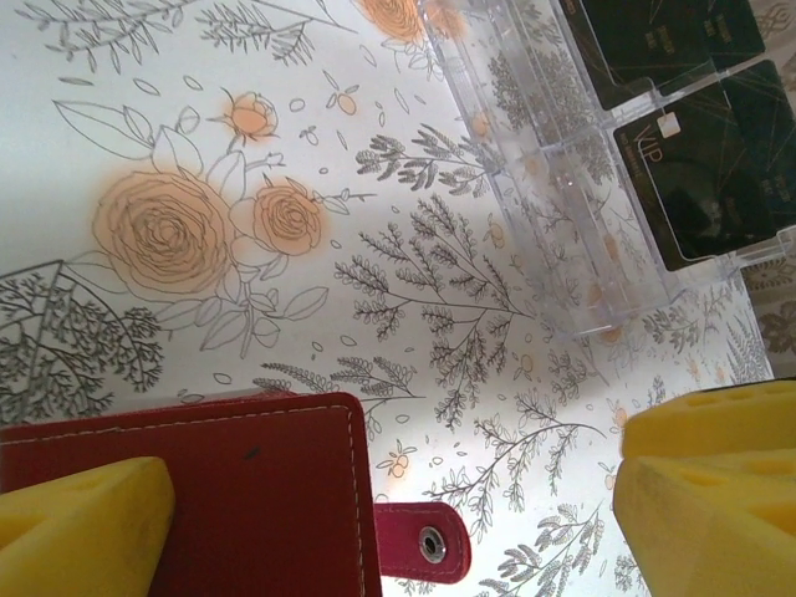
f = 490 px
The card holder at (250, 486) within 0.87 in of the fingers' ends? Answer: No.
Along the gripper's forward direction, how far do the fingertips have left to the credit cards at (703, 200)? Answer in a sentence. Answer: For the fingertips to be even with the credit cards at (703, 200), the arm must advance 186 mm.
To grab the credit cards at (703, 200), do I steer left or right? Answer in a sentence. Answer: The lateral correction needed for the credit cards at (703, 200) is to the right.
